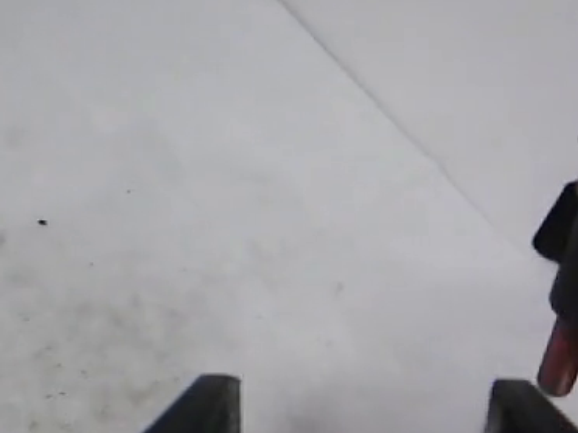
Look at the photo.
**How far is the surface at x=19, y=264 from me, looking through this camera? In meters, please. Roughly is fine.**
0.39 m

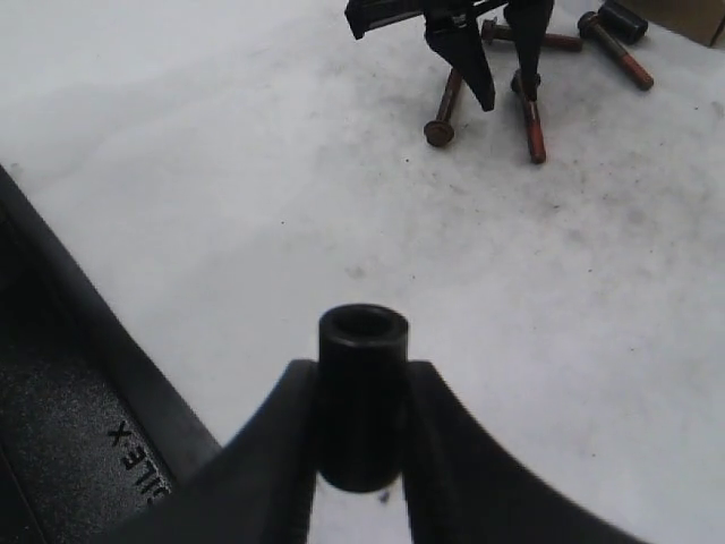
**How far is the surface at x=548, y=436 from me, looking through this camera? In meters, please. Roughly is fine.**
0.29 m

